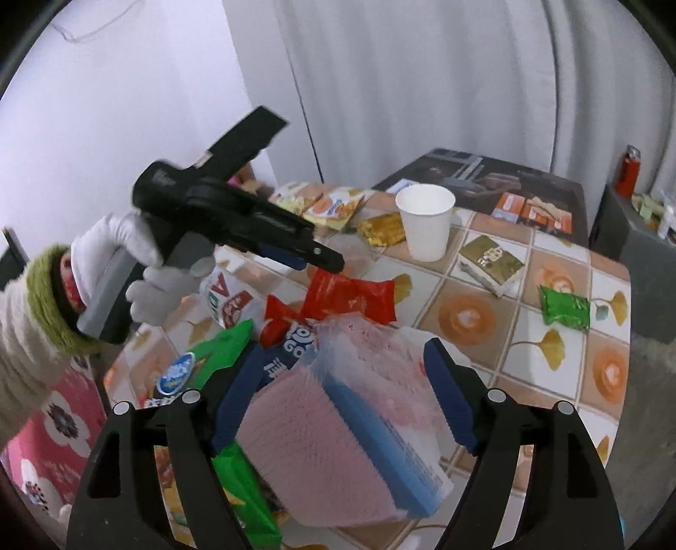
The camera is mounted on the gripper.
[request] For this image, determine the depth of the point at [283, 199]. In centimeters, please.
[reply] About 51.8 cm.
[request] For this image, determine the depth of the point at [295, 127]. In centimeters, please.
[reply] About 109.5 cm.
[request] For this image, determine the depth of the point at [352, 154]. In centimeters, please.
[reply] About 114.1 cm.
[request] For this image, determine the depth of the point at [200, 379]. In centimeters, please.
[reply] About 18.4 cm.
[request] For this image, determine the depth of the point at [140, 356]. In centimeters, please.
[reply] About 30.6 cm.
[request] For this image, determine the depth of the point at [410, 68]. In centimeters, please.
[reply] About 70.1 cm.
